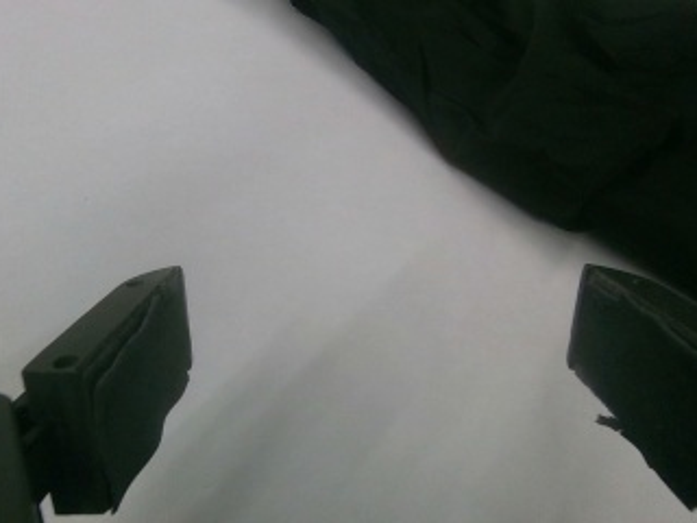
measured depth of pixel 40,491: 6.1 centimetres
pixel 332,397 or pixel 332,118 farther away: pixel 332,118
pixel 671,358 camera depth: 7.1 centimetres
